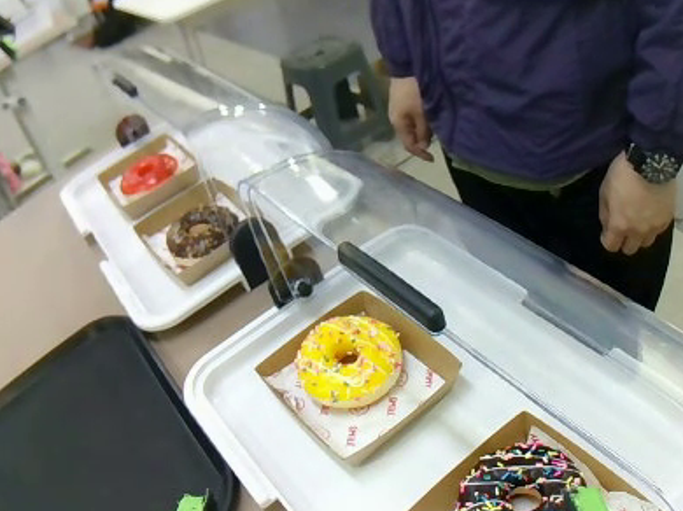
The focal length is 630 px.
[INFO] the yellow donut located at column 351, row 357 span across: 9.2 centimetres.
[INFO] closer to camera (the red-glazed donut located at column 147, row 170 vs the yellow donut located at column 351, row 357): The yellow donut.
[INFO] the black tray camera distance: 56.1 centimetres.
[INFO] measured distance the red-glazed donut located at column 147, row 170 to the yellow donut located at column 351, row 357: 52.4 centimetres.
